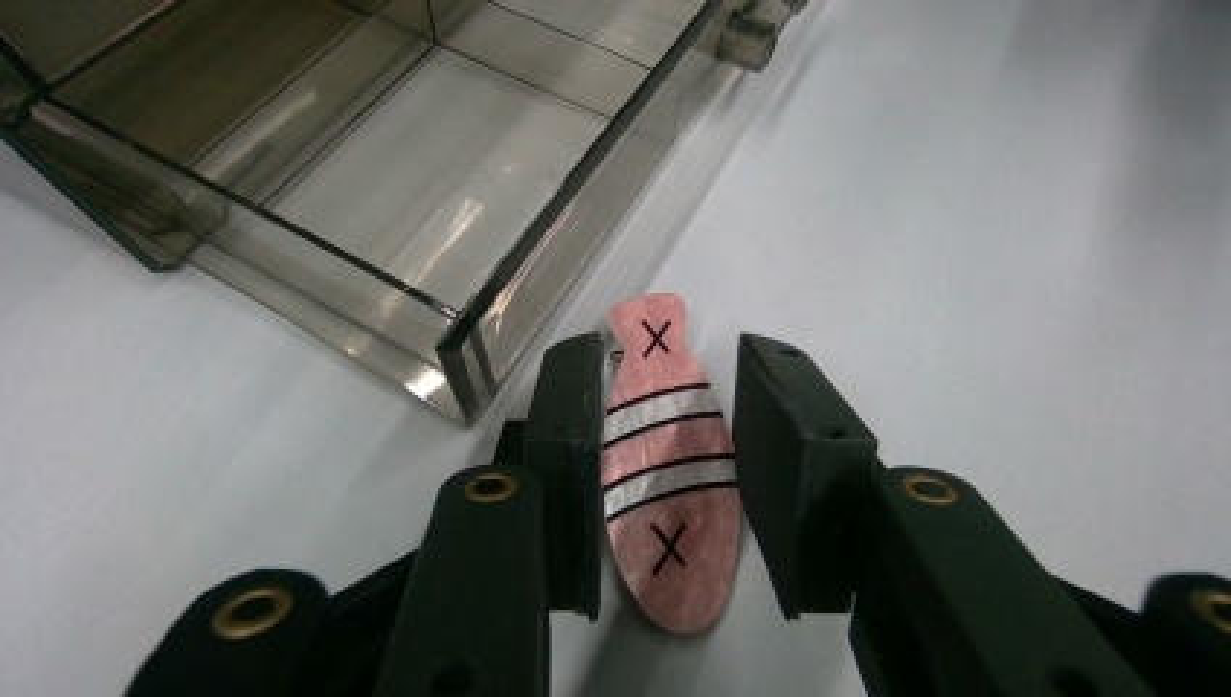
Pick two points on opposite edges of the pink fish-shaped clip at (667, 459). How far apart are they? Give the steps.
Actual size ≈ 5.1 cm
Edges: (653, 298), (683, 630)
Size in pixels = sqrt((683 - 653)^2 + (630 - 298)^2) = 333 px
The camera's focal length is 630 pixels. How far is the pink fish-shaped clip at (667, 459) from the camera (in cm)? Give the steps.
Depth = focal length * actual size / size in pixels = 630 * 5.1 / 333 = 9.6 cm
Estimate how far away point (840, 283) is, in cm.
12.9
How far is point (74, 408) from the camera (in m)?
0.11
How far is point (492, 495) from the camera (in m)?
0.06
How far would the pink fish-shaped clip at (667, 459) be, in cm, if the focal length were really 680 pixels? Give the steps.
Depth = focal length * actual size / size in pixels = 680 * 5.1 / 333 = 10.4 cm
